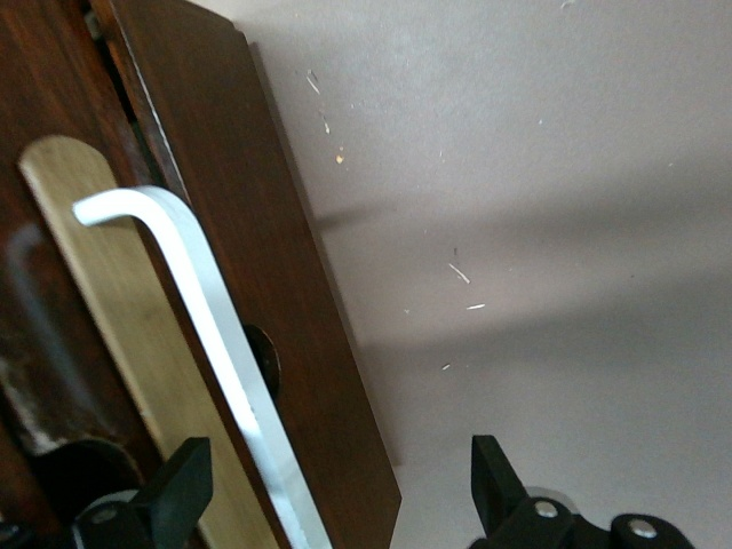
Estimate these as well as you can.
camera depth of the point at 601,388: 0.272 m
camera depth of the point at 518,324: 0.273 m
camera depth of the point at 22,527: 0.099 m
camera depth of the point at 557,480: 0.300 m
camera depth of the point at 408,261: 0.278 m
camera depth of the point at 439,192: 0.259 m
